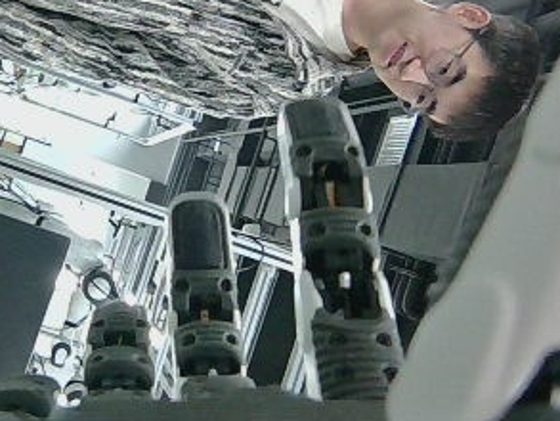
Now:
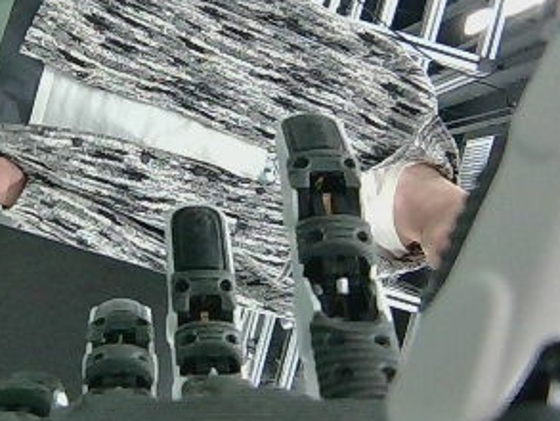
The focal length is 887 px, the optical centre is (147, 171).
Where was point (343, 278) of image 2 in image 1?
moved
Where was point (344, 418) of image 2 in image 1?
on the gripper
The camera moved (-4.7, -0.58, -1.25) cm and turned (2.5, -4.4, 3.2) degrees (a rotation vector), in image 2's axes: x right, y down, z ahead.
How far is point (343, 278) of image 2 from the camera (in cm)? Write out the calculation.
Same point in image 1: it moved, so can't triangulate
Depth ≈ 20.9 cm
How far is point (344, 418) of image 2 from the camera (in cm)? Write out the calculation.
Same point in image 1: it moves with the camera, so can't triangulate
Depth ≈ 11.5 cm
